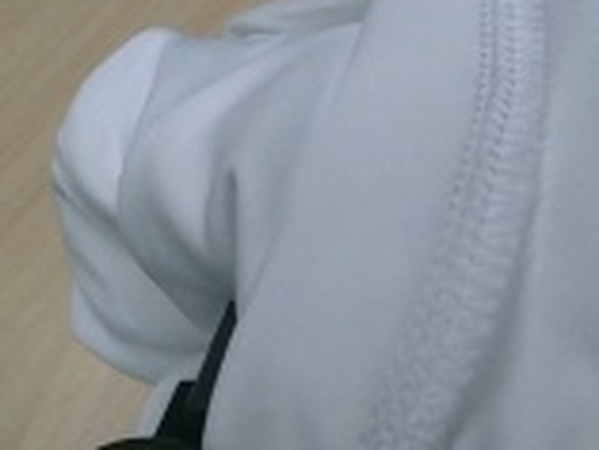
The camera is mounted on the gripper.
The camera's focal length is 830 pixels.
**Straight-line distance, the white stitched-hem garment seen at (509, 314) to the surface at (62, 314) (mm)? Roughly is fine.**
Approximately 242 mm

